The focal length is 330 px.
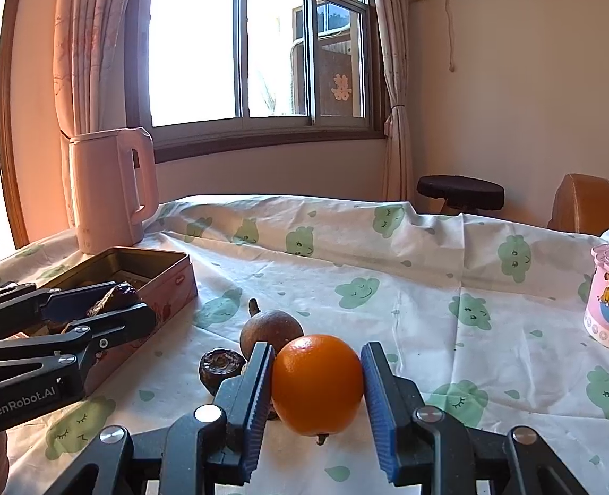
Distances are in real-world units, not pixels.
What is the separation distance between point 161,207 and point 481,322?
1.893 ft

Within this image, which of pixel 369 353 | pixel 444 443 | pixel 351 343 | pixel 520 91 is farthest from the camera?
pixel 520 91

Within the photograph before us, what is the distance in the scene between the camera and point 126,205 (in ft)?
1.691

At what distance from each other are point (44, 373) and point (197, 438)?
76mm

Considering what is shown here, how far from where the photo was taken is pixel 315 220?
460 millimetres

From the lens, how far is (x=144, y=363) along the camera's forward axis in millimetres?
241

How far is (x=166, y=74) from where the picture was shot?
122.6 cm

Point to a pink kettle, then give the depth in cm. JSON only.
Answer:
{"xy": [112, 190], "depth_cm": 48.8}

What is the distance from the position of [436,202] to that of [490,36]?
1424 mm

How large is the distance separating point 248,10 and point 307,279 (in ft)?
5.554

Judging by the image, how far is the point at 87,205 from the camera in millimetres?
476

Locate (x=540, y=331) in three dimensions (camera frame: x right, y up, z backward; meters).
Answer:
(0.229, -0.078, -0.248)

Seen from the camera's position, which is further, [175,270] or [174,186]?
[174,186]

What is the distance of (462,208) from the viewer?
1.896 metres

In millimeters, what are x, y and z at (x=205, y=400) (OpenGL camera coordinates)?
(-72, -108, -207)

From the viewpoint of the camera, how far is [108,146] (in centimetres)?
46.0

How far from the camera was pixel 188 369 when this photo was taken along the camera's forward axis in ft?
0.780

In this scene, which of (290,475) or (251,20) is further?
(251,20)
